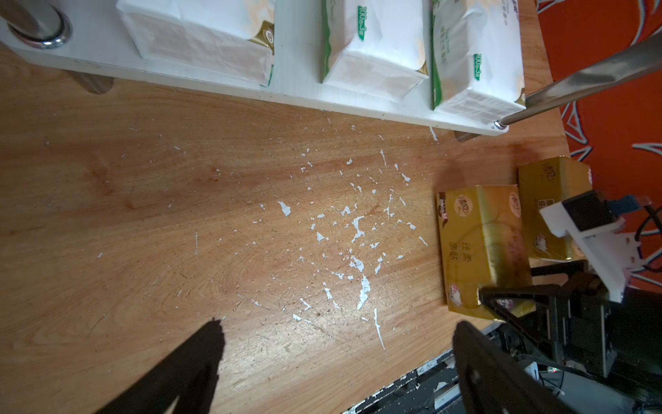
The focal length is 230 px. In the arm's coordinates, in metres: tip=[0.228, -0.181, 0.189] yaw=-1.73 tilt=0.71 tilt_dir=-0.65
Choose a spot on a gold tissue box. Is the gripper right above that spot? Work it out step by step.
Gold tissue box: pixel (480, 244)
Going straight down, the gripper lands at: (274, 272)
Error right in the picture ≈ 0.239 m
Error up in the picture ≈ 0.027 m
Picture right, in the arm's axes = (cos(yaw), sin(yaw)) = (cos(-1.73), sin(-1.73)) = (-0.159, -0.987)
Picture up, in the arm's axes = (-sin(yaw), cos(yaw)) = (0.987, -0.159)
Move = error right × picture right + error up × picture up = 0.239 × (-0.159, -0.987) + 0.027 × (0.987, -0.159) = (-0.011, -0.240) m
New position = tip + move = (0.228, -0.181) + (-0.011, -0.240) = (0.217, -0.421) m
Distance to move = √((-0.011)² + (-0.240)²) = 0.240 m
Lined up (within 0.02 m)? 0.240 ≥ 0.02, so no
